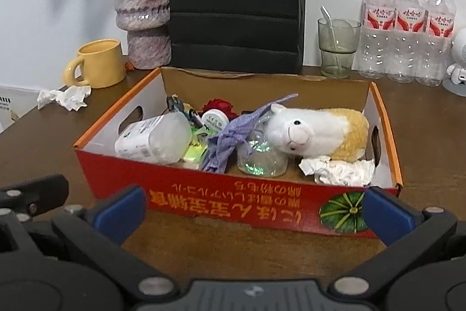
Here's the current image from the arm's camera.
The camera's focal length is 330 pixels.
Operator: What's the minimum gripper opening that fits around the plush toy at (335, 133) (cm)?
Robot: about 5.0 cm
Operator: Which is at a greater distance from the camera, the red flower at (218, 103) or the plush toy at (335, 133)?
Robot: the red flower
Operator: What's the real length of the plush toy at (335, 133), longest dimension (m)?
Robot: about 0.115 m
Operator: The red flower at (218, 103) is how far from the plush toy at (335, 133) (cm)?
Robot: about 18.4 cm
